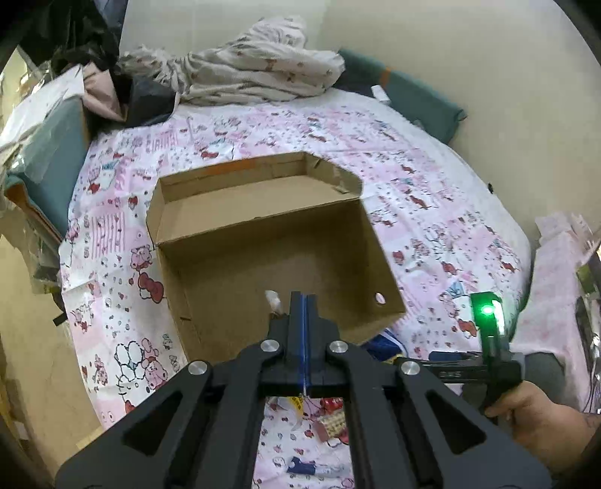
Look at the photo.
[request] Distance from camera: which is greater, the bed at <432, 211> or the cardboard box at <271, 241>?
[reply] bed
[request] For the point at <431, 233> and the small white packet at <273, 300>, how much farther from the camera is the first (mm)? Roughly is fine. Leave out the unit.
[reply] 174
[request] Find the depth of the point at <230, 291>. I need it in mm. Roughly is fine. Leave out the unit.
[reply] 325
